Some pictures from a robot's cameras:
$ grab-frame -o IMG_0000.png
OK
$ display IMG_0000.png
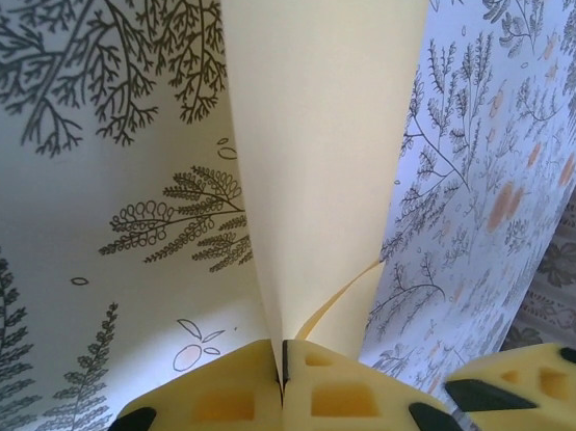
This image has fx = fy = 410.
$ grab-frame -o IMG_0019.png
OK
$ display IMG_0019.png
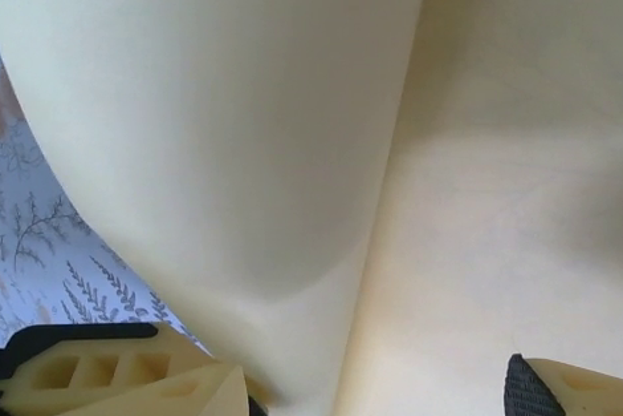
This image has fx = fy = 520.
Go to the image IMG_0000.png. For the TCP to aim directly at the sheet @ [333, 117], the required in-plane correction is 1.3 cm right and 4.8 cm up.
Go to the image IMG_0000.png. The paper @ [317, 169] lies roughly 4.7 cm from the fingertips.
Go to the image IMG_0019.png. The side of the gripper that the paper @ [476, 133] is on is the right.
